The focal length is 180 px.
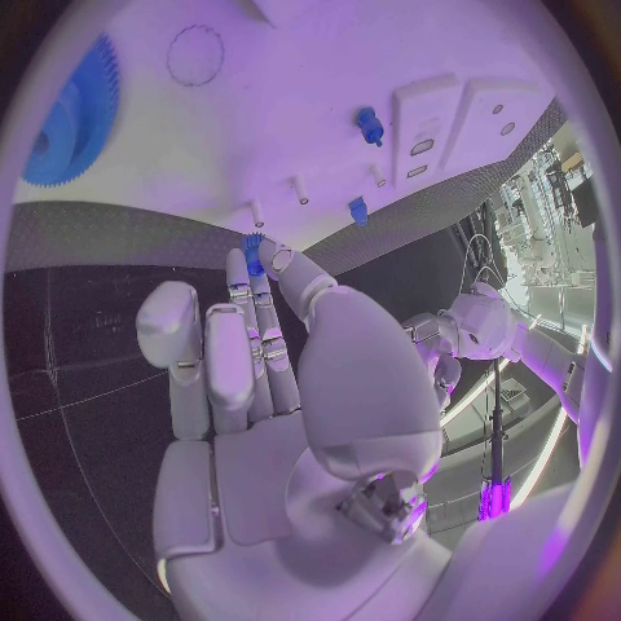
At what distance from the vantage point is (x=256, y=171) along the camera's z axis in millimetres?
108

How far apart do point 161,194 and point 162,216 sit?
2.3 cm

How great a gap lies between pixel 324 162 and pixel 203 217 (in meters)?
0.108

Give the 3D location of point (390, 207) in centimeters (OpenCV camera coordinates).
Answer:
(13.6, -12.9, 23.8)

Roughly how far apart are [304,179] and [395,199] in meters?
0.160

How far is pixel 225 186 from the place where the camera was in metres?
0.109

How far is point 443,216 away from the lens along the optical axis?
0.341 metres

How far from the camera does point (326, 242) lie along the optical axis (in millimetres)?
305

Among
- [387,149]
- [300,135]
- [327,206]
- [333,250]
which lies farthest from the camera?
[333,250]

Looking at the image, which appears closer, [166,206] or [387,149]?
[166,206]

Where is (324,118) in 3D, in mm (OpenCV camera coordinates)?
(12, -95, 83)

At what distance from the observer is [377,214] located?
25.0 cm

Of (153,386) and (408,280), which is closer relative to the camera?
(153,386)

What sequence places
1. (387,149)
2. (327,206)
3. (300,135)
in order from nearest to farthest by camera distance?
(300,135) → (387,149) → (327,206)

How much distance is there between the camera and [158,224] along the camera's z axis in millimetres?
106

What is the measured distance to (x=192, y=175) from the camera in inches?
3.37

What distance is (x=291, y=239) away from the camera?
0.794ft

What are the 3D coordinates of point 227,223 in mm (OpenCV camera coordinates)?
(-74, -66, 150)

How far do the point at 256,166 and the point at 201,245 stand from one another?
0.354 feet

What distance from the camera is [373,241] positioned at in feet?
1.276

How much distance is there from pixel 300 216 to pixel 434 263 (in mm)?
858

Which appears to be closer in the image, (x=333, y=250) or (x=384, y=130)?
(x=384, y=130)

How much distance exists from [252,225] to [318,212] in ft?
0.261
